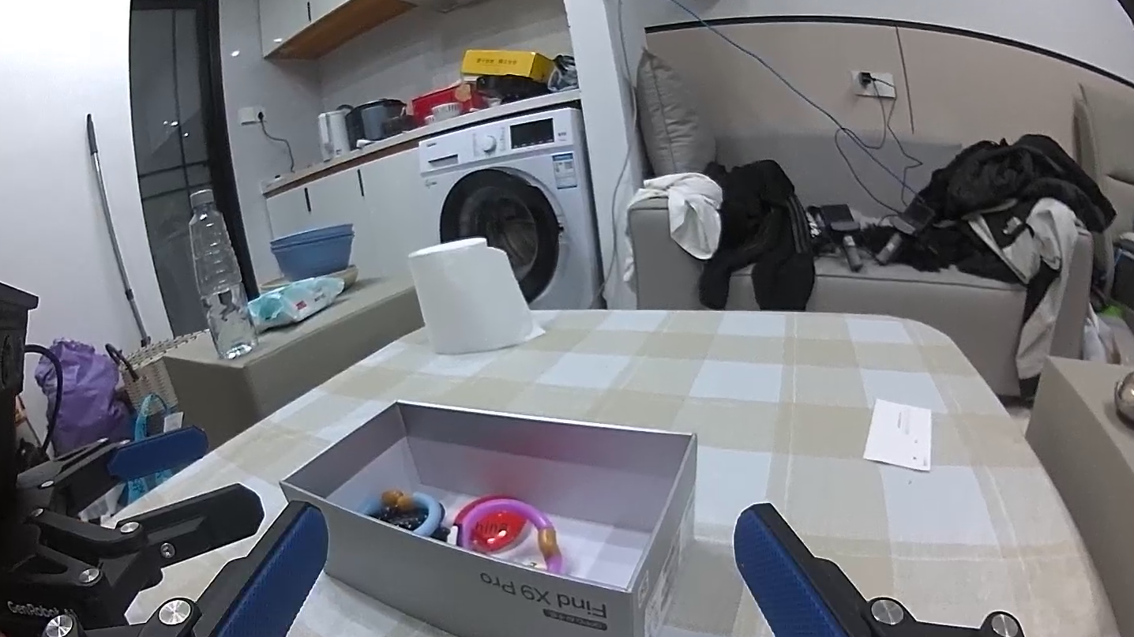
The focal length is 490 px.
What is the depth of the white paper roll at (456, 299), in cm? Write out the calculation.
Actual size ≈ 11.7 cm
Edges: (421, 308), (517, 284)
Apparent size = √((517 - 421)² + (308 - 284)²) = 99 px
Distance from the camera = focal length × actual size / apparent size = 490 × 11.7 / 99 = 57.9 cm
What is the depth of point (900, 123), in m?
1.219
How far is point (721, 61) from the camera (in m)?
1.456
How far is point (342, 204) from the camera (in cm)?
192.0
